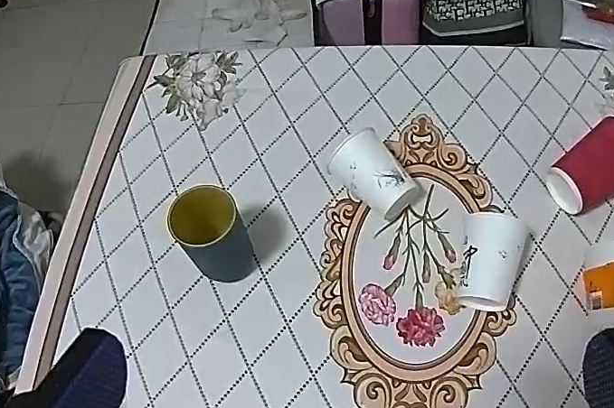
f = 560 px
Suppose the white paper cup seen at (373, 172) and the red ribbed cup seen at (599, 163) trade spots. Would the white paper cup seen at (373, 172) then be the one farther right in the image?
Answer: yes
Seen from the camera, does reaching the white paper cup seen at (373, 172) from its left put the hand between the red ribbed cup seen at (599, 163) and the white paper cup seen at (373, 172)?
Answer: no
